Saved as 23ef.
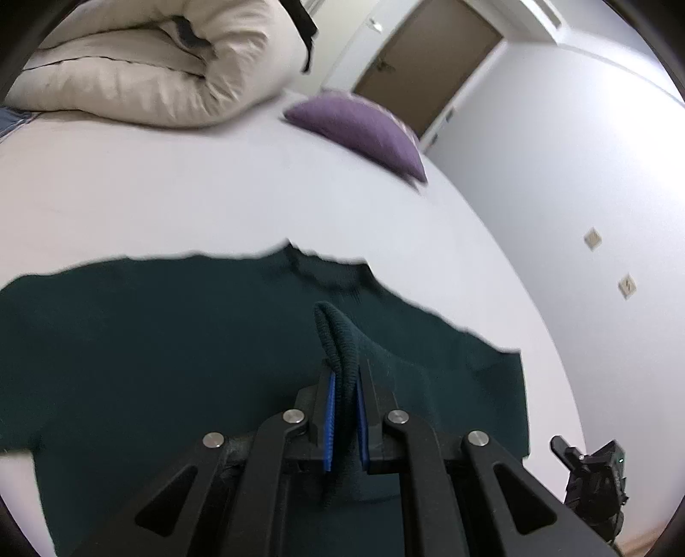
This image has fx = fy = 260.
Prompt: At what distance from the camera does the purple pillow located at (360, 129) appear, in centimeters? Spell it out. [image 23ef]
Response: fifty-seven centimetres

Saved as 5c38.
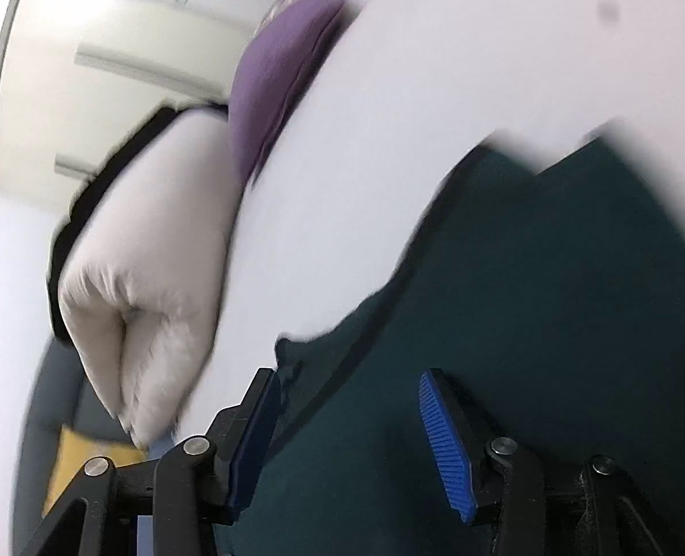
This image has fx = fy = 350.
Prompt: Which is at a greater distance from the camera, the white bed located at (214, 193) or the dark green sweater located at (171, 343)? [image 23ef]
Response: the white bed

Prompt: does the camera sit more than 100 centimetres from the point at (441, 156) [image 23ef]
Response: yes

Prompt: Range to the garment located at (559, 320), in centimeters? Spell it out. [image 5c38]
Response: eleven centimetres

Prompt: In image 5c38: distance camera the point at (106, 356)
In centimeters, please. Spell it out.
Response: eighty centimetres

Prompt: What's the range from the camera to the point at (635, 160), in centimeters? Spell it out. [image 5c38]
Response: nine centimetres

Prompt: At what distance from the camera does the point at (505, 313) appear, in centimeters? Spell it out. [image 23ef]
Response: forty-eight centimetres

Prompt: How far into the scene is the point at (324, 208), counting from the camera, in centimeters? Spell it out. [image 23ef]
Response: thirty-eight centimetres

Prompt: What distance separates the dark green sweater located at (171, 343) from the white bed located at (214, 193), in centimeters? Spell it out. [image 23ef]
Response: twenty-one centimetres

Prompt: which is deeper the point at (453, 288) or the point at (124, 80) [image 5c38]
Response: the point at (124, 80)

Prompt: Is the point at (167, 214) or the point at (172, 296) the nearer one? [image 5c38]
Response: the point at (172, 296)

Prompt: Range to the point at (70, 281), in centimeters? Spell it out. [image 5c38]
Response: sixty centimetres

